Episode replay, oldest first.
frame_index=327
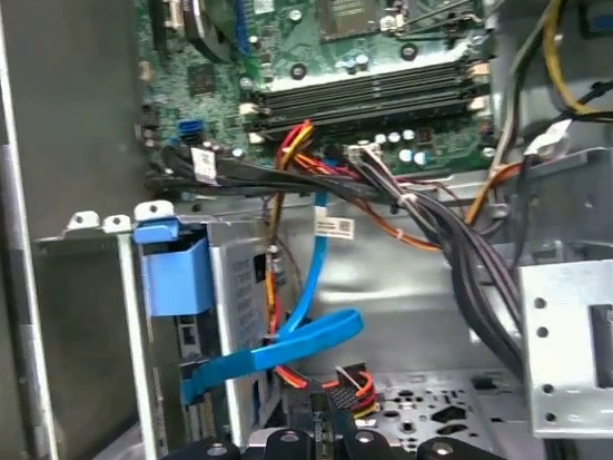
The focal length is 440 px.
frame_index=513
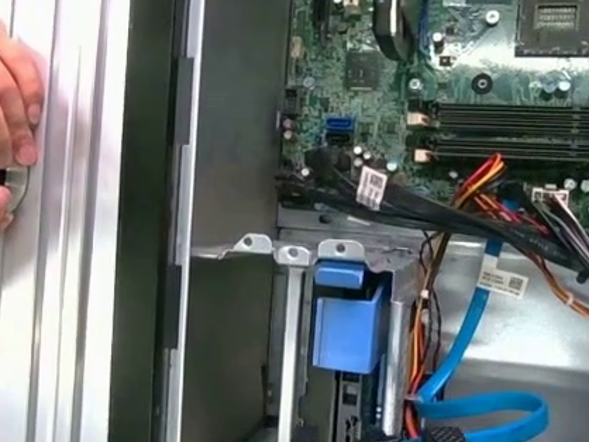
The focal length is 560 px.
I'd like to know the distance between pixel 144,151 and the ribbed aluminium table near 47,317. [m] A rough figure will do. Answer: Measured in 3D, the distance from pixel 144,151 to the ribbed aluminium table near 47,317 is 0.28m.
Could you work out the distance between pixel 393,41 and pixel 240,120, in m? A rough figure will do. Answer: distance from pixel 393,41 to pixel 240,120 is roughly 0.09m
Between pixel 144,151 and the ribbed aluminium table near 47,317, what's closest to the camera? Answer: Checking pixel 144,151 against the ribbed aluminium table near 47,317, the one with less depth is pixel 144,151.
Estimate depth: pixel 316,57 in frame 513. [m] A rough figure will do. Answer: Pixel 316,57 in frame 513 appears at a camera distance of 0.35m.
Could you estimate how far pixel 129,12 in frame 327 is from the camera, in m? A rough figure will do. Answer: The picture puts pixel 129,12 in frame 327 at a depth of 0.33m.
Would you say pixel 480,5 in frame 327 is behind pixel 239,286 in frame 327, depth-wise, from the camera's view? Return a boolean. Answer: True
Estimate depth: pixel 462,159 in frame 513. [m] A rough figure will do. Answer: Looking through the camera, pixel 462,159 in frame 513 is about 0.31m away.
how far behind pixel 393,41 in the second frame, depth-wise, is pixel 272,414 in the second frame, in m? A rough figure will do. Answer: From the viewpoint, pixel 272,414 in the second frame is farther than pixel 393,41 in the second frame by approximately 0.10m.
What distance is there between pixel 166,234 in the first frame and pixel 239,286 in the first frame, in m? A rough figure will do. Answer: distance from pixel 166,234 in the first frame to pixel 239,286 in the first frame is roughly 0.05m
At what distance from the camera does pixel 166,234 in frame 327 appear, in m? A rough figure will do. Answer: The camera depth at pixel 166,234 in frame 327 is 0.18m.
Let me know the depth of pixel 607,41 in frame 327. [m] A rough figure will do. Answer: Looking through the camera, pixel 607,41 in frame 327 is about 0.28m away.
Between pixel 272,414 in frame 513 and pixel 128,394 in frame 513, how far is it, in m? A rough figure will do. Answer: In the real scene, pixel 128,394 in frame 513 and pixel 272,414 in frame 513 are separated by 0.18m, point to point.
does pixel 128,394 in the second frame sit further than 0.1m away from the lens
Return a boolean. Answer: True
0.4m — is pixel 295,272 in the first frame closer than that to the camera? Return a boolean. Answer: True
